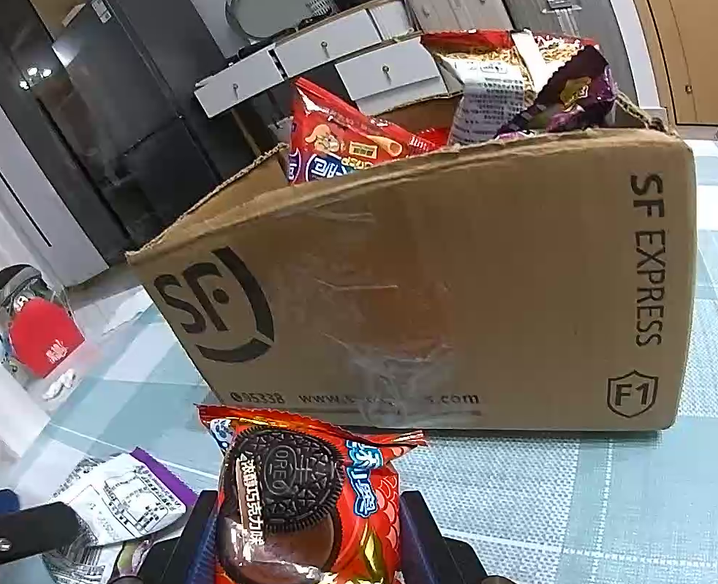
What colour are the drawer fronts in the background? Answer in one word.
White
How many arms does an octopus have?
An octopus has eight arms.
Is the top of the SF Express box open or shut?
The top of the box is open.
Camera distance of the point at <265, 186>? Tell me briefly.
It's 242mm away.
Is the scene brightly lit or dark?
Brightly lit
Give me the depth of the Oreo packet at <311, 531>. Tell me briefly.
Close to 91mm.
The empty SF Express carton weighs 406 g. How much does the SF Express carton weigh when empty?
406 g
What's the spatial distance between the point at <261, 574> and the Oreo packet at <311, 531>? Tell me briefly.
Roughly 16mm.
